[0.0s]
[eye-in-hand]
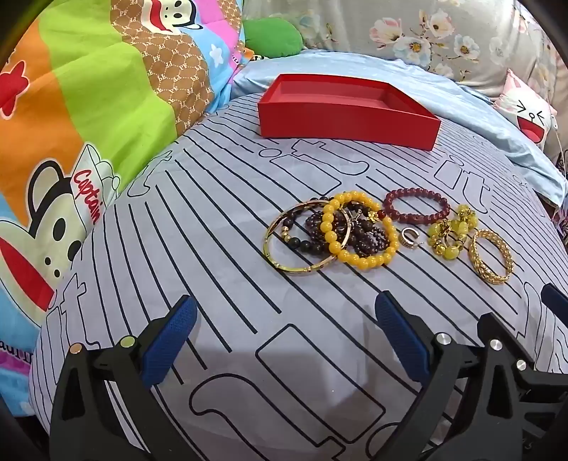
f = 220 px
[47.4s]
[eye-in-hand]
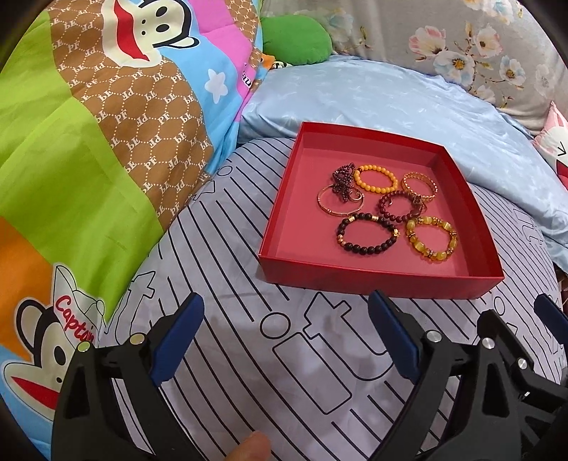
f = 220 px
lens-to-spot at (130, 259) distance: 20.5 cm
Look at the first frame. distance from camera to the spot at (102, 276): 13.6 cm
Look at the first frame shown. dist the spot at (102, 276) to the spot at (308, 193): 19.7 cm
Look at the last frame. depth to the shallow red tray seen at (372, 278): 15.7 cm
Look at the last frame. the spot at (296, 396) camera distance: 13.7 cm
